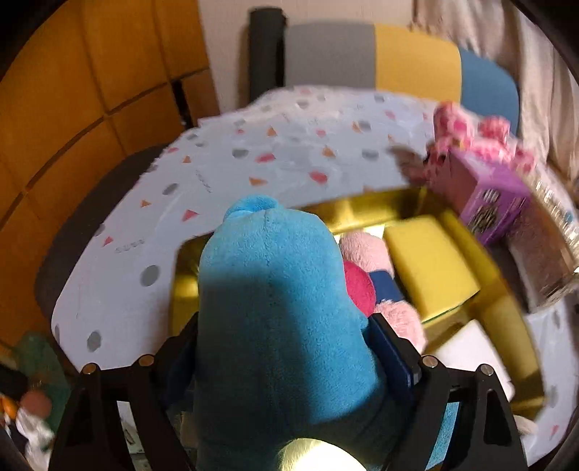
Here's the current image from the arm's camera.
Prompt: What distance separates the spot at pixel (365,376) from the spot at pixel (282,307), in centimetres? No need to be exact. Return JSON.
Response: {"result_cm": 4}

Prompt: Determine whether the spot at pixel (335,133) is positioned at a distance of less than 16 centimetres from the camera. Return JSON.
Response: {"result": false}

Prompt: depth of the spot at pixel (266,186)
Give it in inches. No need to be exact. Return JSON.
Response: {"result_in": 12}

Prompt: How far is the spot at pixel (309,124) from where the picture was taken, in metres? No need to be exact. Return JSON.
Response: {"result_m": 0.42}

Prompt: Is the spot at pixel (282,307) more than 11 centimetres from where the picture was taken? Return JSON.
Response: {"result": false}

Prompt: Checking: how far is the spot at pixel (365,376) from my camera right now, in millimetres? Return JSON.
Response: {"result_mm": 75}

